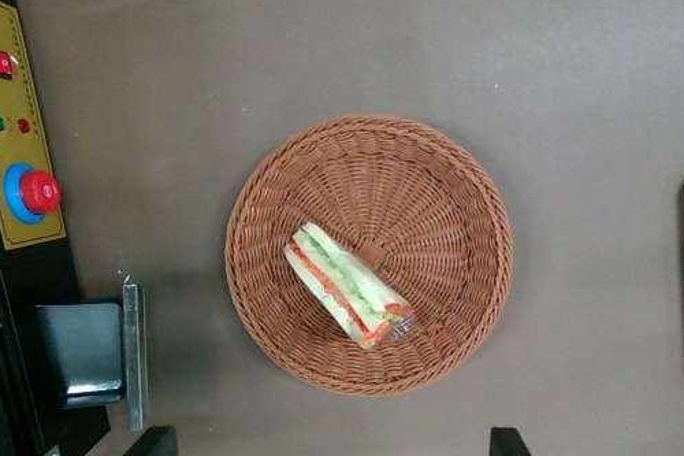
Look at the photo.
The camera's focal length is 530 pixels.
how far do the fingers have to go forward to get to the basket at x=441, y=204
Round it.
approximately 16 in
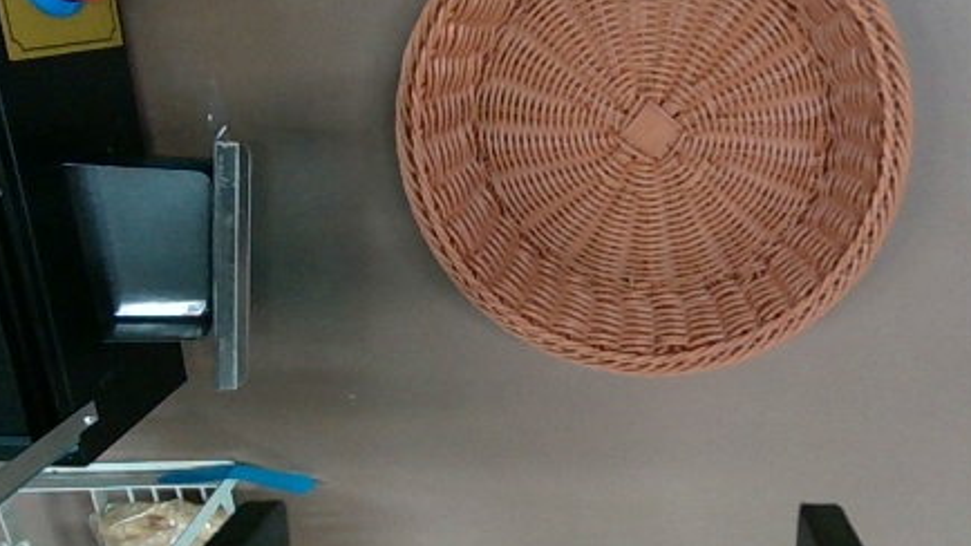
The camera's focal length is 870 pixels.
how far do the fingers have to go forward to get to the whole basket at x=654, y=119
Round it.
approximately 15 in
